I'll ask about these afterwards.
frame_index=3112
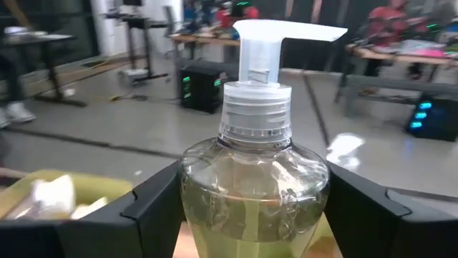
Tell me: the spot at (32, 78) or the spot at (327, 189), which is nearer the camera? The spot at (327, 189).
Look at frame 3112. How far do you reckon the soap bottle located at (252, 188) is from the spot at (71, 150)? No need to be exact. 2512 millimetres.
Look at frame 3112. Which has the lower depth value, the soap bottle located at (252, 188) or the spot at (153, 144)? The soap bottle located at (252, 188).
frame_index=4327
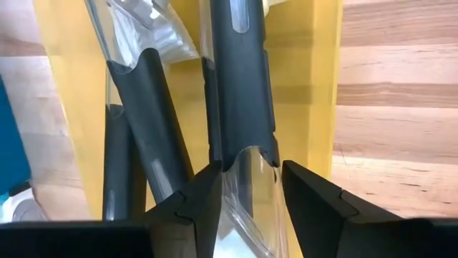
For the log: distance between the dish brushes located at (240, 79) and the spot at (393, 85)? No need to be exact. 128 millimetres.
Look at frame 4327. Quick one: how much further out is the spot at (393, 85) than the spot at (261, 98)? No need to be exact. 61 millimetres.
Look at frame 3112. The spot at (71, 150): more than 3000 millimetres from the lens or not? No.
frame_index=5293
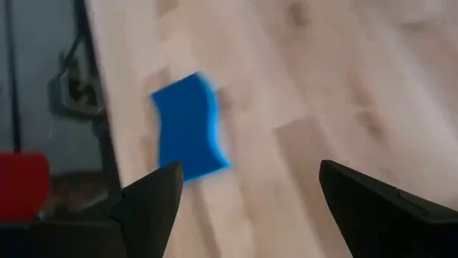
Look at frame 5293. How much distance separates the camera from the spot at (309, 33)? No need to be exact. 231 millimetres.
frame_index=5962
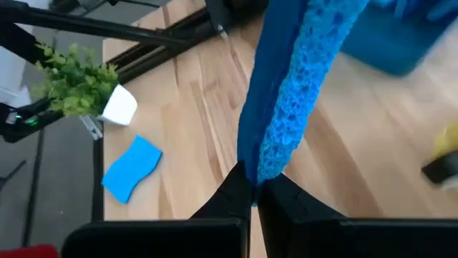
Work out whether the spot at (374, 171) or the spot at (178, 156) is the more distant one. The spot at (178, 156).
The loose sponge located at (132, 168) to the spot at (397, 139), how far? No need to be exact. 399 millimetres.
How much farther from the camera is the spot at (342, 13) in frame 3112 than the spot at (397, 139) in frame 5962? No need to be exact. 2829 millimetres.
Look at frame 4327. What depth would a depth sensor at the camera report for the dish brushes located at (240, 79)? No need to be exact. 106 millimetres.
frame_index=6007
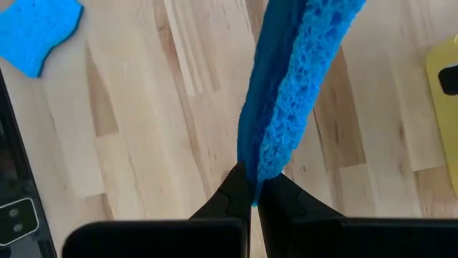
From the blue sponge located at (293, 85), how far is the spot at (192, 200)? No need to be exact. 241 millimetres.
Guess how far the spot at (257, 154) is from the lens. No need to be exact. 80 millimetres.
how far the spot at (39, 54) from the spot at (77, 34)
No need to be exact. 47 millimetres.
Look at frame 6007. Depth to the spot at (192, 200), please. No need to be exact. 278 millimetres.
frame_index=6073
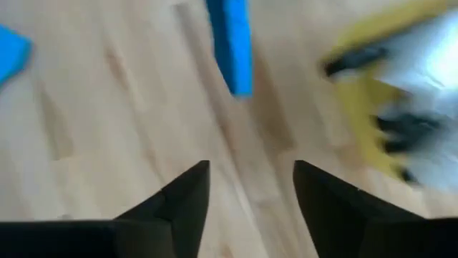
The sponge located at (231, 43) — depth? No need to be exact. 129 millimetres.
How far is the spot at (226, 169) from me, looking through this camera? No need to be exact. 302 millimetres.
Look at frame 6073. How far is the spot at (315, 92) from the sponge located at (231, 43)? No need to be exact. 205 millimetres.
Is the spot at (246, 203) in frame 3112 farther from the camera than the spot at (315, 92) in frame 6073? No.
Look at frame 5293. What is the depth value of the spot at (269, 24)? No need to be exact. 246 millimetres.
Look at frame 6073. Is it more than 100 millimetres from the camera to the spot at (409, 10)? Yes.
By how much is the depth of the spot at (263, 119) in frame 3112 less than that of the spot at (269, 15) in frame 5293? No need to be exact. 164 millimetres.
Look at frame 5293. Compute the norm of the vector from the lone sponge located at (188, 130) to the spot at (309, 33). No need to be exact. 156 millimetres.
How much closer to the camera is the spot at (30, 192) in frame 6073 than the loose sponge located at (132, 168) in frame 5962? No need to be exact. 101 millimetres.
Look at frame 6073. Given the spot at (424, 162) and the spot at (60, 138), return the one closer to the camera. The spot at (424, 162).
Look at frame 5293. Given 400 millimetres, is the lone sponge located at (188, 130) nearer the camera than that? Yes.
